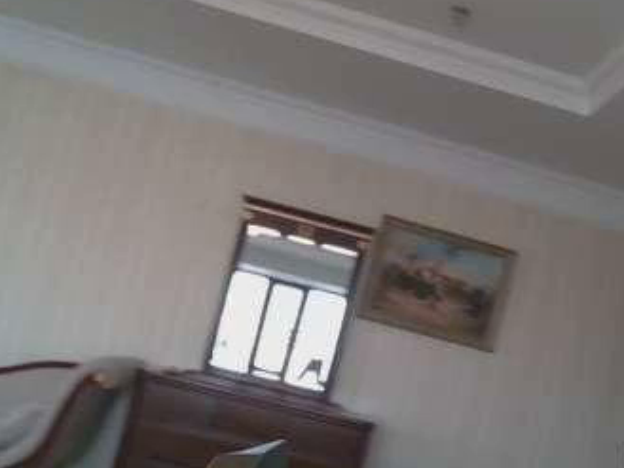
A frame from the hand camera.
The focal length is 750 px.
Give me the depth of the spot at pixel (621, 317).
Answer: About 4.04 metres
What's the range from the camera to the spot at pixel (14, 184)?
Answer: About 4.10 metres
Is the camera more than 10 metres away from the spot at pixel (88, 146)?
Answer: No
I want to know how far the spot at pixel (10, 133) is from the spot at pixel (313, 165).
Answer: About 1.56 metres
The spot at pixel (313, 165): more than 2 metres from the lens or not?
Answer: Yes
From the camera, how far is the spot at pixel (444, 124)?
Answer: About 3.87 metres
Distance from the spot at pixel (444, 124) to the spot at pixel (621, 317)?
Answer: About 1.49 metres
